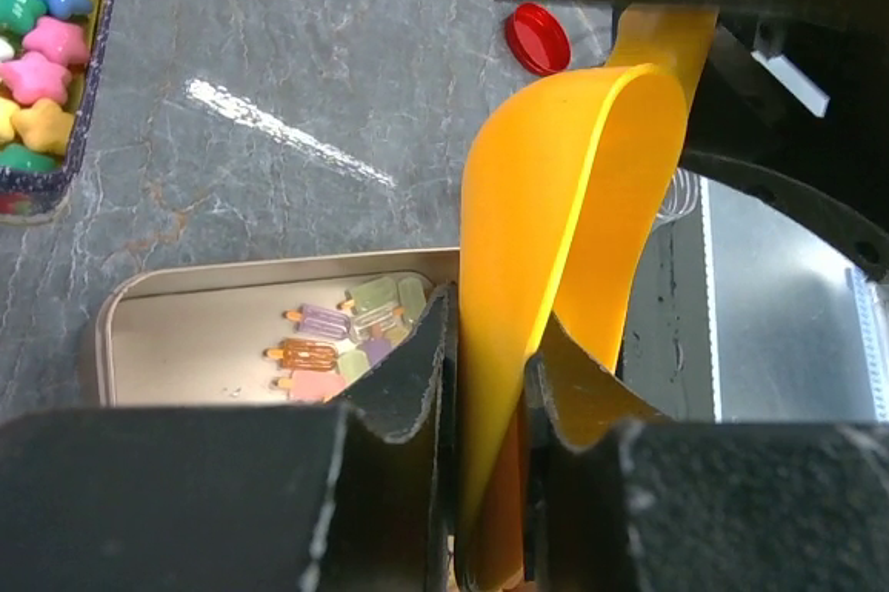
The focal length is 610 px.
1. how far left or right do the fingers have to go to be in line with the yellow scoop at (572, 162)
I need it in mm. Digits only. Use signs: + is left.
-15
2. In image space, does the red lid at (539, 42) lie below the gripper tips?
no
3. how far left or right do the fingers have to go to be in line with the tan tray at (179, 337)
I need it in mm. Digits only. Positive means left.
142
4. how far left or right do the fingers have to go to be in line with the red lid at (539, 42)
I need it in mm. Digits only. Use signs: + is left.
-34
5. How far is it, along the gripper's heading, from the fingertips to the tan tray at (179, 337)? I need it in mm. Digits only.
51
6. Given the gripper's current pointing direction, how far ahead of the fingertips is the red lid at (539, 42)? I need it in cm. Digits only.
36.2
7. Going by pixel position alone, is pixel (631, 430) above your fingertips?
no
